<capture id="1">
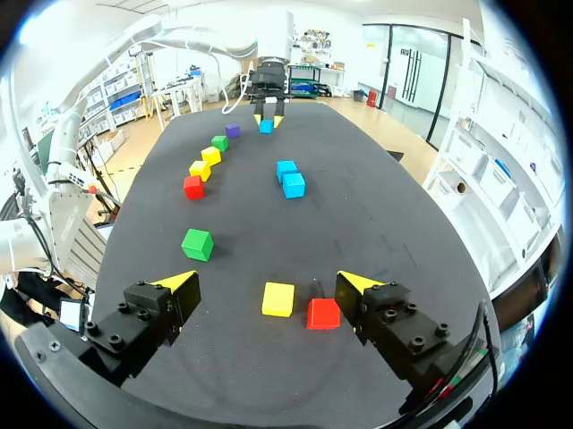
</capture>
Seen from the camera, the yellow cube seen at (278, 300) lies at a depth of 17.4 cm.
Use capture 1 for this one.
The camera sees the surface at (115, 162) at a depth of 190.0 cm.
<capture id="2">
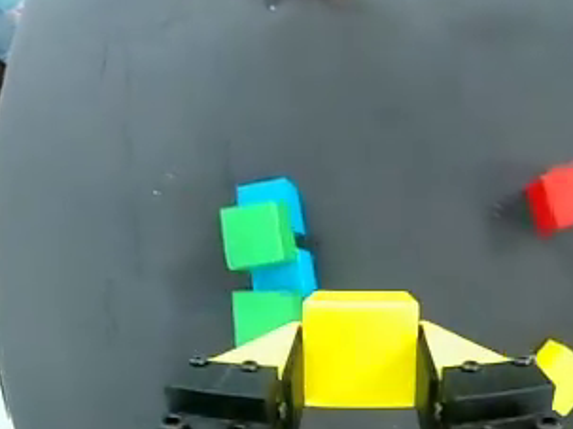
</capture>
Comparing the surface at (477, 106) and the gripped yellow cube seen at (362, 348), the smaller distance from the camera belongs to the gripped yellow cube seen at (362, 348).
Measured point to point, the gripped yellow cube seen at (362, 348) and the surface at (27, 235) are 34.7 cm apart.
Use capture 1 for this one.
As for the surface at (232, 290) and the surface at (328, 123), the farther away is the surface at (328, 123).
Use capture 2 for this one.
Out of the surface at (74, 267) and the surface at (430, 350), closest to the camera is the surface at (430, 350).
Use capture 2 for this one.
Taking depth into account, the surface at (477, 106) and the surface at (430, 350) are 20.1 cm apart.
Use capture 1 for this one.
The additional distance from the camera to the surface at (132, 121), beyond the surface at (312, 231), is 289.2 cm.
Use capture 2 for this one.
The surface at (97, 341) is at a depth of 28.1 cm.
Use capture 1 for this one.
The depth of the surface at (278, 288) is 18.3 cm.
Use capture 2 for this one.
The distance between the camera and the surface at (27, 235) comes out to 32.0 cm.
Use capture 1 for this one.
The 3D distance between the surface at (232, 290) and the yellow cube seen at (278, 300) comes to 6.5 cm.
